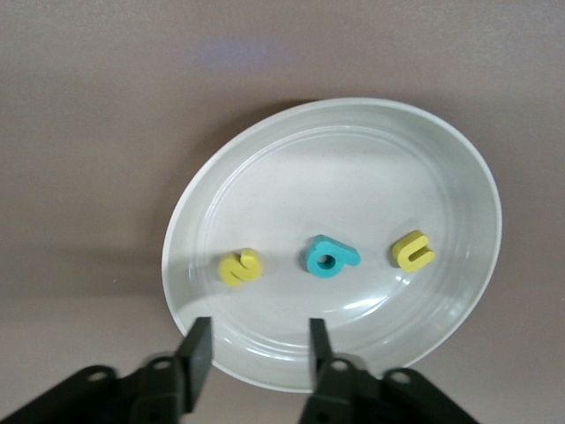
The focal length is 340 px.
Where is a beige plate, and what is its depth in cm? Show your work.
Location: (441, 168)
Edges: (163, 285), (499, 198)
Size in pixels = sqrt((499 - 163)**2 + (285 - 198)**2) = 347 px
Real size ~ 19.2 cm
Depth = focal length * real size / size in pixels = 340 * 19.2 / 347 = 18.8 cm
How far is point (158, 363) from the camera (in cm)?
11.5
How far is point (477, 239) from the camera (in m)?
0.210
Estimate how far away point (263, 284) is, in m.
0.217
